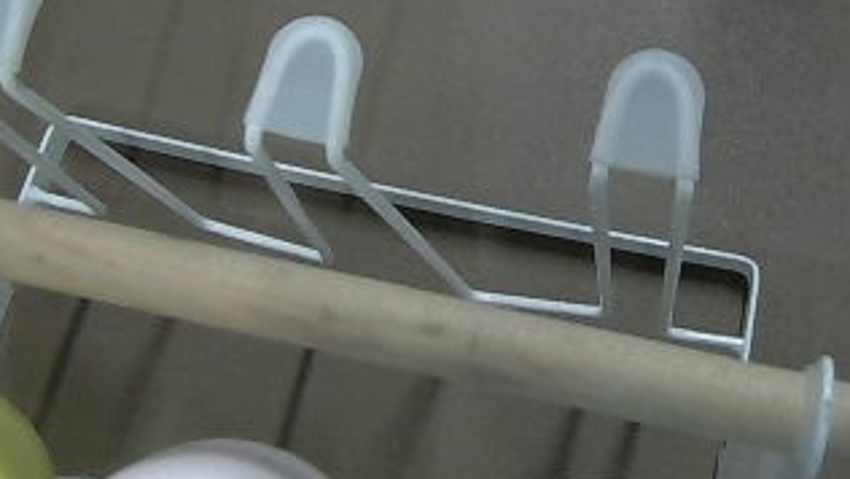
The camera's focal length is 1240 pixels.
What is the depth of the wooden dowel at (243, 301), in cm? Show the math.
True size: about 1.2 cm
Edge pixels: (238, 328), (254, 255)
Size in pixels = sqrt((254 - 238)^2 + (328 - 255)^2) = 75 px
Distance = focal length * true size / size in pixels = 1240 * 1.2 / 75 = 19.8 cm
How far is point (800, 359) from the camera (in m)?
0.378
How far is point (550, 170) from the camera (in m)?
0.401
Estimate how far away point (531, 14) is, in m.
0.422
